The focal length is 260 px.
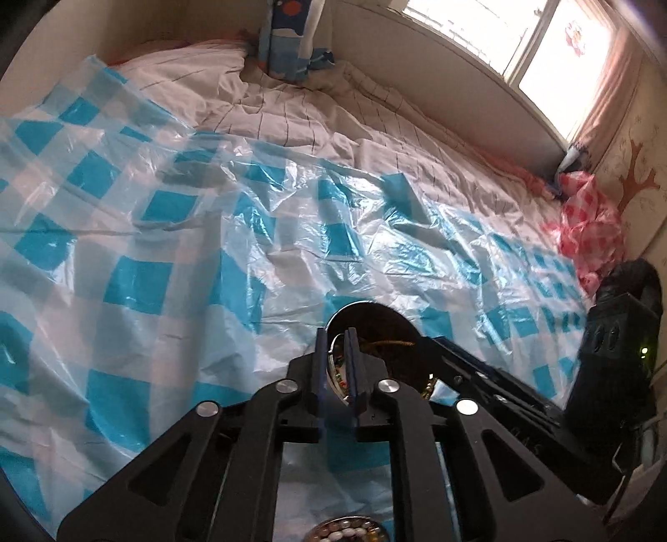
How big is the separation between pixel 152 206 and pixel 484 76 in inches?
47.11

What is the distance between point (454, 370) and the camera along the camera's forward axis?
127 mm

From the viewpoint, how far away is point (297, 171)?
0.38 metres

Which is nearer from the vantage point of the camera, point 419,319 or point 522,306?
point 419,319

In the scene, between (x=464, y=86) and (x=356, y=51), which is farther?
(x=464, y=86)

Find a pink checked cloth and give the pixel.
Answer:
(592, 234)

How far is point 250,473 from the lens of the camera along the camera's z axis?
0.04m

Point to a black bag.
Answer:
(638, 279)

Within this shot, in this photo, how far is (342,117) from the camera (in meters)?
0.59

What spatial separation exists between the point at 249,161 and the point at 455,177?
1.771ft

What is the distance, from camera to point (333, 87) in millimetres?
709

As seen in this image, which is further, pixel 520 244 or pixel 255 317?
pixel 520 244

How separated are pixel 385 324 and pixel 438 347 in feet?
0.23

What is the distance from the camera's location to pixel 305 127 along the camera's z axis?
475mm

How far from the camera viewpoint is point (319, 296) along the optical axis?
240mm

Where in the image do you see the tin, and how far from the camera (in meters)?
(363, 303), 0.201 meters

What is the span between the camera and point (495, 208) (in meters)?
0.67

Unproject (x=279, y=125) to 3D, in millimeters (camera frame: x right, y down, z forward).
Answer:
(-101, -287, 439)

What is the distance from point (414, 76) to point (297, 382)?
1.05 metres

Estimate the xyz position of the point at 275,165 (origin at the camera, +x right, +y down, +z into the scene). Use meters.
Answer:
(-0.085, -0.161, 0.362)
